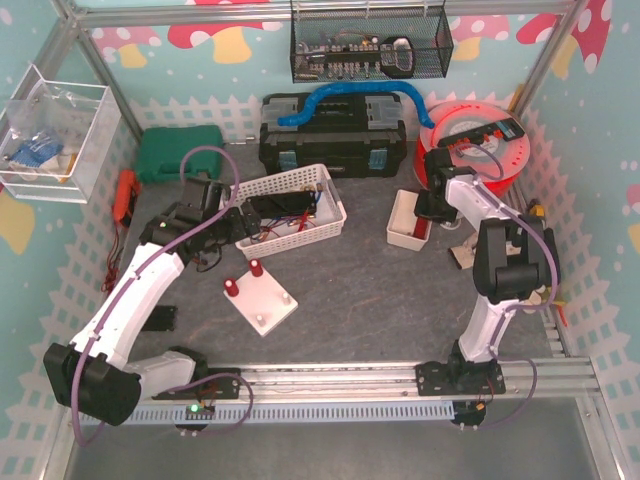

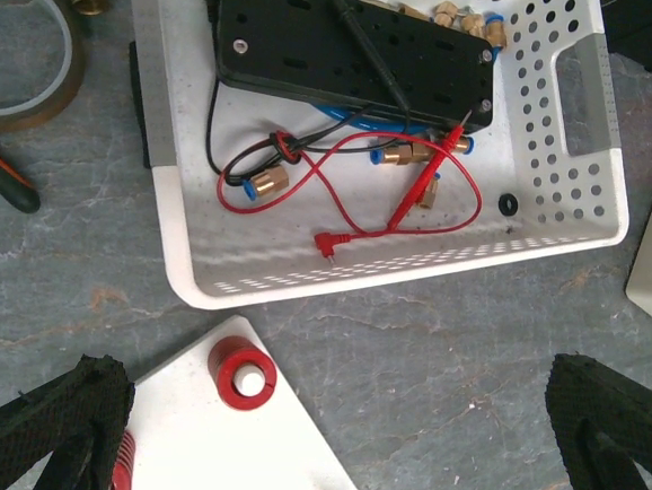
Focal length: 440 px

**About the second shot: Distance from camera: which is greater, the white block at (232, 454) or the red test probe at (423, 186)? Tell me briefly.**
My answer is the red test probe.

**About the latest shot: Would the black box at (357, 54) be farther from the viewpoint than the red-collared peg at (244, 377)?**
yes

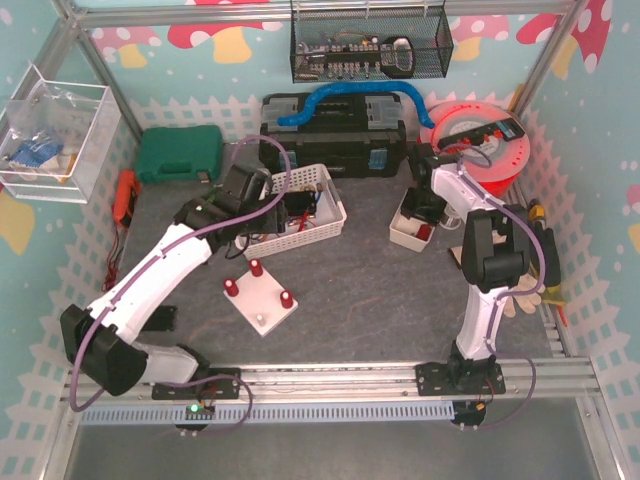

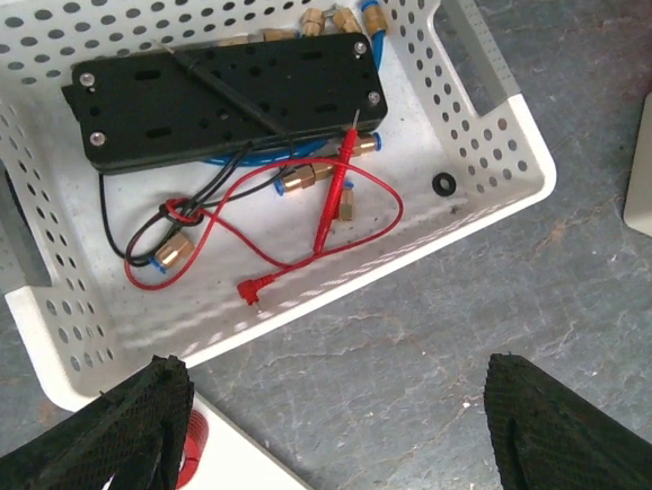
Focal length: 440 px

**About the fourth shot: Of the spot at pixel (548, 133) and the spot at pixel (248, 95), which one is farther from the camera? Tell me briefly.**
The spot at pixel (548, 133) is deeper.

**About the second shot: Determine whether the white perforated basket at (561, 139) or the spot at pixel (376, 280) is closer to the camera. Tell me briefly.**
The spot at pixel (376, 280), I think.

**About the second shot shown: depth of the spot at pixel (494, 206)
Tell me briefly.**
About 14.3 inches from the camera.

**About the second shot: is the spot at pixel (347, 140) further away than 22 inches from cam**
no

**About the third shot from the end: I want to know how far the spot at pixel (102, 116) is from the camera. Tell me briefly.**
Roughly 10.6 inches.

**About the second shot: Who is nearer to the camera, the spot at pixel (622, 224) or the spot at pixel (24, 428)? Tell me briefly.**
Going with the spot at pixel (24, 428).

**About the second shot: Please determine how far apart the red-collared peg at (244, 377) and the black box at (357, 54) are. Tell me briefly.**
I'd say 8.4 inches.

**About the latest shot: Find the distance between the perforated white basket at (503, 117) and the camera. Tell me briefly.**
10.9 inches, roughly.

